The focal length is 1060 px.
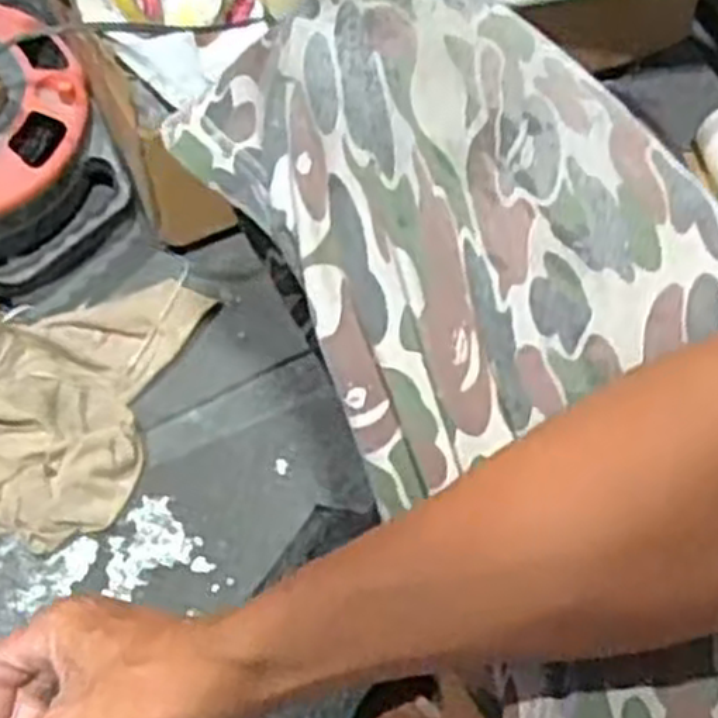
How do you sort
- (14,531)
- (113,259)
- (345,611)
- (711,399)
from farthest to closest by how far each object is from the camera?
(113,259) > (14,531) > (345,611) > (711,399)

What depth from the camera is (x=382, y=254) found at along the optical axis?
1.324 feet

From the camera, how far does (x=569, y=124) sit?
1.304 ft

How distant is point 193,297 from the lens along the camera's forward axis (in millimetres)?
794

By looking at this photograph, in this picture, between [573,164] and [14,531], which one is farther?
[14,531]

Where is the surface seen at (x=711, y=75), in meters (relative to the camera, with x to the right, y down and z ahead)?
(0.293, -0.236, 0.921)

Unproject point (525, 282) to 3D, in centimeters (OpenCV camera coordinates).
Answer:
(6.0, -2.8, 39.5)

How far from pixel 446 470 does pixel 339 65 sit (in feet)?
0.524

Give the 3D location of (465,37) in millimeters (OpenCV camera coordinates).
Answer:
(39, -119, 399)

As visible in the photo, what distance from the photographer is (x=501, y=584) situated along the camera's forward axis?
1.168ft

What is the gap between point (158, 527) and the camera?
0.715 m

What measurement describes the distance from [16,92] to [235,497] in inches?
13.33

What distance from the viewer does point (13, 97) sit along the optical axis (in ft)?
2.507

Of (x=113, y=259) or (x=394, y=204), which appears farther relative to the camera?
(x=113, y=259)

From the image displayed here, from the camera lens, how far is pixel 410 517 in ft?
1.255

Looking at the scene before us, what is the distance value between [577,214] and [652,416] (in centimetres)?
9.3

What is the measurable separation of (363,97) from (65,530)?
42.1 centimetres

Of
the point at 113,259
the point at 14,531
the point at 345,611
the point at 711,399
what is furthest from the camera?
the point at 113,259

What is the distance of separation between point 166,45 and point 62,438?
274 mm

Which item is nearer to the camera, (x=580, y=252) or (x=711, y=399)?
(x=711, y=399)

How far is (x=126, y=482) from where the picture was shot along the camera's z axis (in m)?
0.722

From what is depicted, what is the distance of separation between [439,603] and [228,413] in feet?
1.349

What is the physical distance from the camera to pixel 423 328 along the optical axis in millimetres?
406
